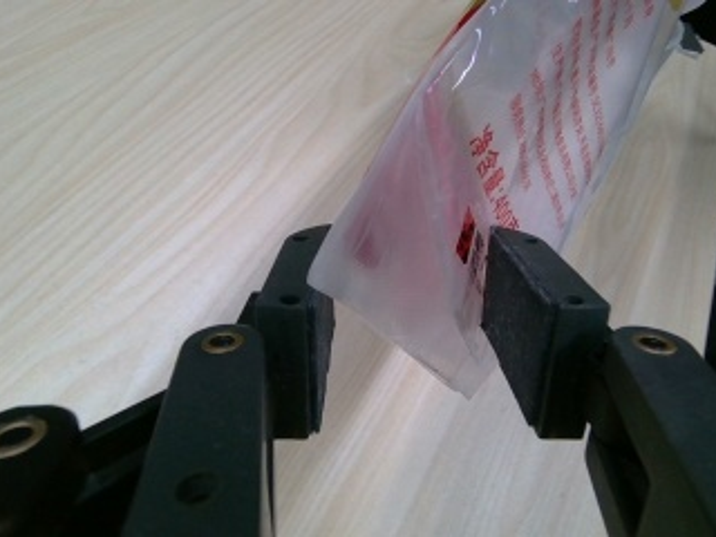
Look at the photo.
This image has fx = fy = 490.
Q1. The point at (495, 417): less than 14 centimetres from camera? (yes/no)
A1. no

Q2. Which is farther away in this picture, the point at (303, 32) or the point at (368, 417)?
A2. the point at (303, 32)

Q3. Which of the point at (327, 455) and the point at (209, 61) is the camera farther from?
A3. the point at (209, 61)

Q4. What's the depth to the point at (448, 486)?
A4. 19.9 centimetres

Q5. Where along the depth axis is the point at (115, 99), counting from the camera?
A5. 28.9 centimetres

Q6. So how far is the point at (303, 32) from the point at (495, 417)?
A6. 29.2 centimetres

